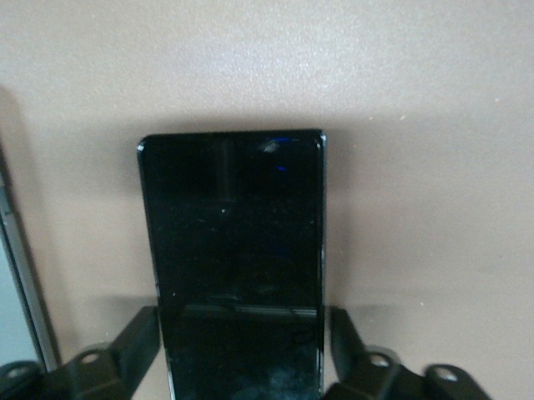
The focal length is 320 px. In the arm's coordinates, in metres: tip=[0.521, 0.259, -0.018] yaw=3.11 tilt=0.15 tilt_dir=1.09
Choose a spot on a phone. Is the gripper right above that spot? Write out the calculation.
Phone: at (234, 199)
Where the gripper would land: (247, 318)
Gap right in the picture: about 0.001 m
Gap up in the picture: about 0.070 m
Picture right, in the arm's axes = (cos(yaw), sin(yaw)) = (cos(3.11), sin(3.11)) = (-1.000, 0.032)
Picture up, in the arm's axes = (-sin(yaw), cos(yaw)) = (-0.032, -1.000)
Move = gap right * picture right + gap up * picture up = 0.001 * (-1.000, 0.032) + 0.070 * (-0.032, -1.000) = (-0.003, -0.070) m
Goal = tip + move = (0.521, 0.259) + (-0.003, -0.070) = (0.518, 0.189) m
Distance to move = sqrt((-0.003)^2 + (-0.070)^2) = 0.070 m
Lined up (within 0.02 m)? 0.070 >= 0.02, so no
